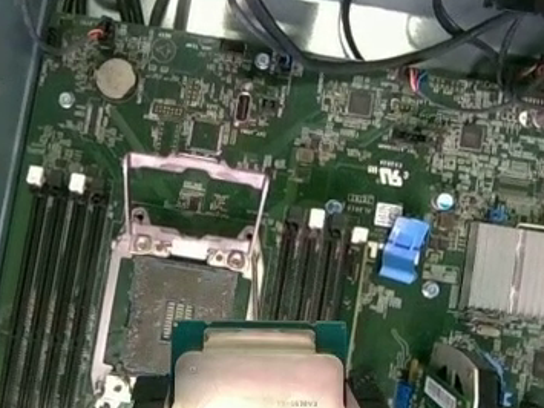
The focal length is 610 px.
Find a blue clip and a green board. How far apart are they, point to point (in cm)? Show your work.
Blue clip: at (406, 236), depth ≈ 29.6 cm
Green board: at (356, 148), depth ≈ 30.4 cm
Offset across the image ≈ 4.9 cm
Depth offset = 30.4 − 29.6 = 0.8 cm
Distance = √(offset across the image² + depth offset²) = √(4.9² + 0.8²) = 5.0 cm
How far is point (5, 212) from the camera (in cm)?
29.7
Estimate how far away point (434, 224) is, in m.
0.301
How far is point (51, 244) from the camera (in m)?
0.299
